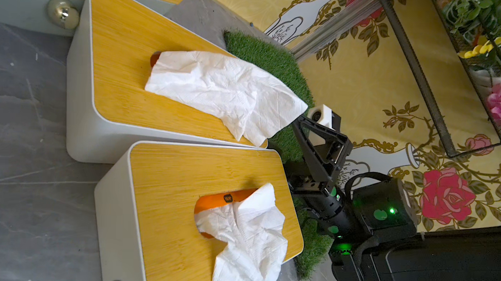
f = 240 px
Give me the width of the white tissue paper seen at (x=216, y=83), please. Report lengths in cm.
6
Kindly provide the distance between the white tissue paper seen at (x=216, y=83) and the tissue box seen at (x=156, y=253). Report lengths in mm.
141
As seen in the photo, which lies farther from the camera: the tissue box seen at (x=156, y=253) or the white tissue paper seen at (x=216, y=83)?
white tissue paper
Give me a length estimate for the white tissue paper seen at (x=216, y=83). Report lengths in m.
0.13
